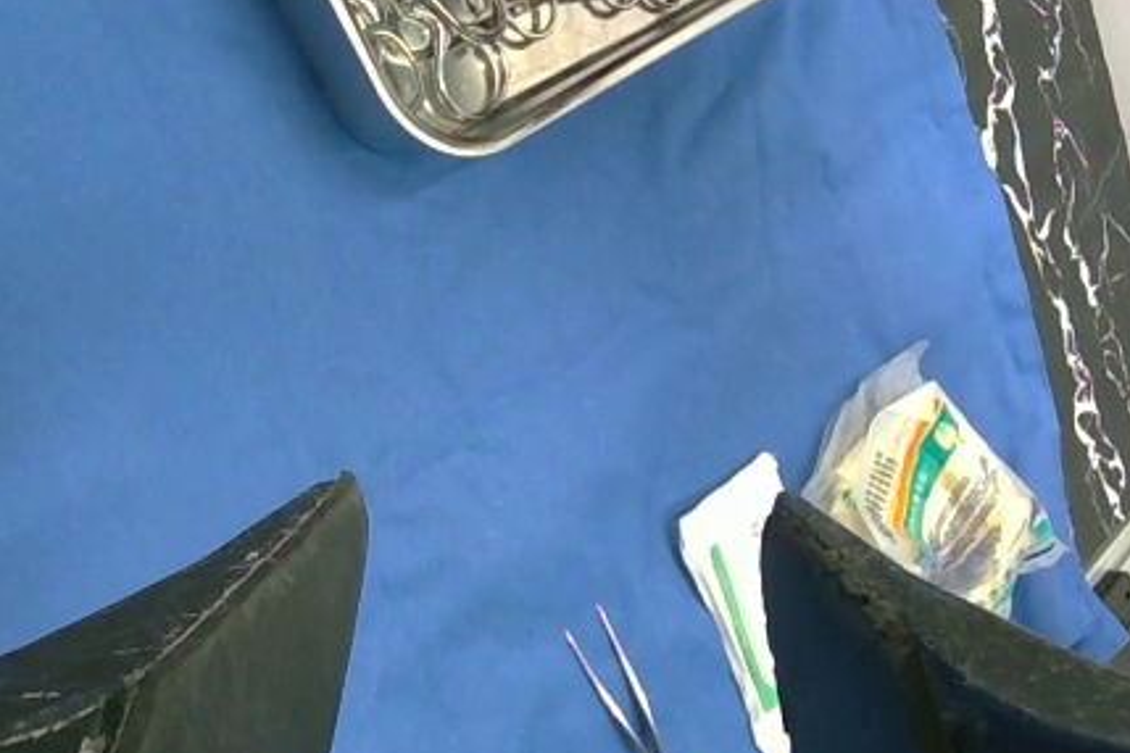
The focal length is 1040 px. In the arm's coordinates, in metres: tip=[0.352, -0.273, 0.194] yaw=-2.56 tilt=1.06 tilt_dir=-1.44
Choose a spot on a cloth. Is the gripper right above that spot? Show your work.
Cloth: at (88, 290)
Going straight down, the gripper lands at: (186, 461)
Offset right in the picture ≈ -0.026 m
Offset up in the picture ≈ 0.046 m
Picture right, in the arm's axes = (cos(yaw), sin(yaw)) = (cos(-2.56), sin(-2.56)) = (-0.836, -0.549)
Picture up, in the arm's axes = (-sin(yaw), cos(yaw)) = (0.549, -0.836)
Move = offset right × picture right + offset up × picture up = -0.026 × (-0.836, -0.549) + 0.046 × (0.549, -0.836) = (0.047, -0.024) m
New position = tip + move = (0.352, -0.273) + (0.047, -0.024) = (0.399, -0.297) m
Length of the move = √(0.047² + (-0.024)²) = 0.053 m
Lined up (within 0.02 m)? 0.053 ≥ 0.02, so no
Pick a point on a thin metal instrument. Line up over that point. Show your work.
Thin metal instrument: at (644, 733)
Going straight down, the gripper lands at: (186, 461)
Offset right in the picture ≈ 0.165 m
Offset up in the picture ≈ -0.104 m
Picture right, in the arm's axes = (cos(yaw), sin(yaw)) = (cos(-2.56), sin(-2.56)) = (-0.836, -0.549)
Picture up, in the arm's axes = (-sin(yaw), cos(yaw)) = (0.549, -0.836)
Move = offset right × picture right + offset up × picture up = 0.165 × (-0.836, -0.549) + (-0.104) × (0.549, -0.836) = (-0.195, -0.004) m
New position = tip + move = (0.352, -0.273) + (-0.195, -0.004) = (0.157, -0.277) m
Length of the move = √((-0.195)² + (-0.004)²) = 0.195 m
Lined up already (within 0.02 m)? 0.195 ≥ 0.02, so no
